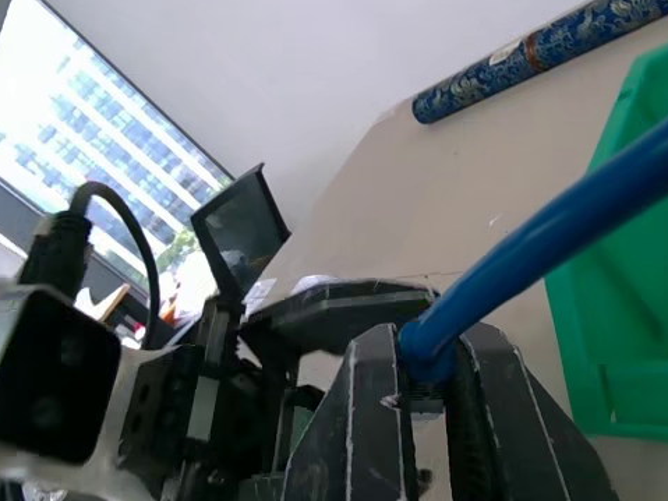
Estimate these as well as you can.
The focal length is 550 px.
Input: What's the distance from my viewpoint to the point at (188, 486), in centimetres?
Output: That's 15.7 centimetres.
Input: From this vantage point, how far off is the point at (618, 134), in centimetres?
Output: About 21.2 centimetres from the camera.
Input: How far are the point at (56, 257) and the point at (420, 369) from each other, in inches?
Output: Just about 5.2 inches.
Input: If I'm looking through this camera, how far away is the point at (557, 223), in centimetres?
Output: About 5.9 centimetres from the camera.
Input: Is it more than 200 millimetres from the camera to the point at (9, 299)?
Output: no
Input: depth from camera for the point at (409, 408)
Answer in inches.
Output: 2.7 inches, roughly.
